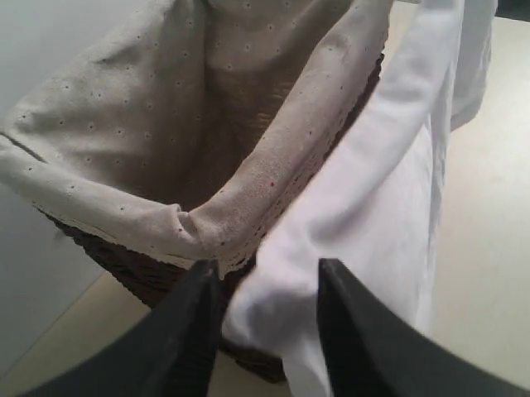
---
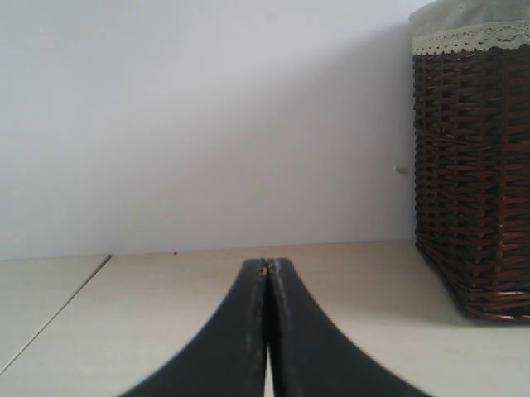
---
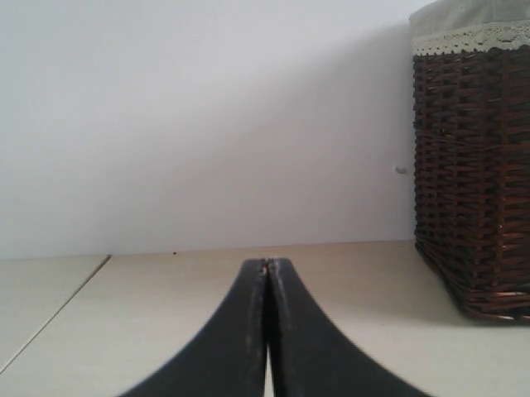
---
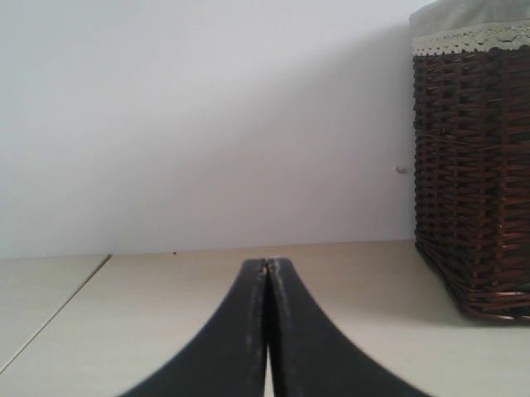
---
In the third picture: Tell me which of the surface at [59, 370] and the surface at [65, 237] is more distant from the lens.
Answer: the surface at [65, 237]
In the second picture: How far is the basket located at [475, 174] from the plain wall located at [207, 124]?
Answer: 37.6 cm
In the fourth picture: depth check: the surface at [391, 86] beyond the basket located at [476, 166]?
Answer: yes
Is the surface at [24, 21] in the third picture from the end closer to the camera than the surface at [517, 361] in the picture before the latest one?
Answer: no
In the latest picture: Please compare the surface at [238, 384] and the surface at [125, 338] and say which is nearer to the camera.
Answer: the surface at [238, 384]
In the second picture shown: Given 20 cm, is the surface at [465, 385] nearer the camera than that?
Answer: no
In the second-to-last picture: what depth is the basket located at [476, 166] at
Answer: 42.6 cm
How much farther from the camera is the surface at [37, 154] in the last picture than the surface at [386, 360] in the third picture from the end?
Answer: 24.3 cm
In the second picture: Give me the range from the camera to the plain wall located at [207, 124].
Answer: 63.0 cm
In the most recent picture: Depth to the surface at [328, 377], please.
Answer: 6.3 cm
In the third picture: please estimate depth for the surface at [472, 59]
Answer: 40.4 cm
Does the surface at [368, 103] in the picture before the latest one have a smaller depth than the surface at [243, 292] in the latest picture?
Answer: no
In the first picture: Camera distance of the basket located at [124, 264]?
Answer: 37.4 cm
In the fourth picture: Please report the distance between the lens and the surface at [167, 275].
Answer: 61.6 cm
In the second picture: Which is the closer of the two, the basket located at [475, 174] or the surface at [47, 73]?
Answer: the basket located at [475, 174]
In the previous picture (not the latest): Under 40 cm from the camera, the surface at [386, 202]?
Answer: no
